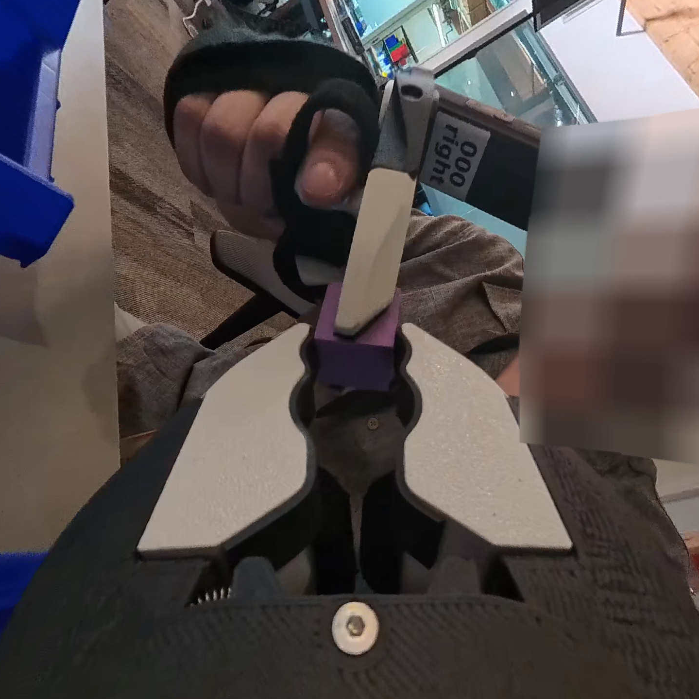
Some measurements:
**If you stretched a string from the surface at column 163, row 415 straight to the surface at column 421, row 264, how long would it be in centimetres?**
34.3 cm

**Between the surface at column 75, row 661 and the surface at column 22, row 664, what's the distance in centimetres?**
0.7 cm

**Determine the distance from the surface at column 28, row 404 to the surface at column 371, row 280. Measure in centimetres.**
24.4 cm

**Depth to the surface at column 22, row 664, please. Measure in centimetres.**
5.0 cm

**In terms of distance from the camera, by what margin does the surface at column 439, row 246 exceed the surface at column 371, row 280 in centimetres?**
33.5 cm

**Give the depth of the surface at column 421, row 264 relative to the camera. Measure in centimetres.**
44.4 cm

